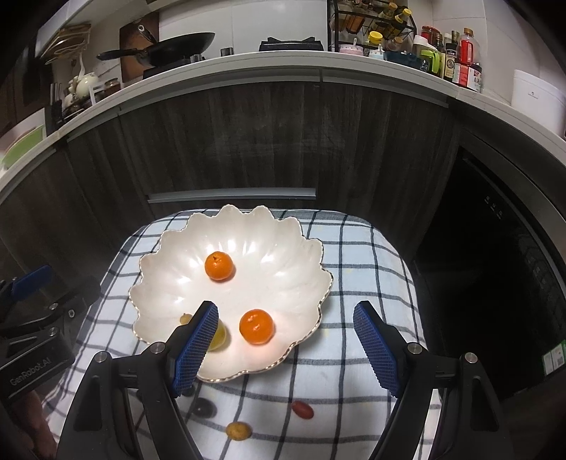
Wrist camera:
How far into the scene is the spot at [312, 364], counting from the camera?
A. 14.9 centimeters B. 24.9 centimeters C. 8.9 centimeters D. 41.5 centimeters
B. 24.9 centimeters
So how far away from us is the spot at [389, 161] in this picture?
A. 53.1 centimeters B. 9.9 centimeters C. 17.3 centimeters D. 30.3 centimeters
A. 53.1 centimeters
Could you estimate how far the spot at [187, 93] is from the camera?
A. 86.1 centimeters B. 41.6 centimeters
B. 41.6 centimeters
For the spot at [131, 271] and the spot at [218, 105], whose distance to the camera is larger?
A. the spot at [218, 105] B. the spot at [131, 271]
A. the spot at [218, 105]
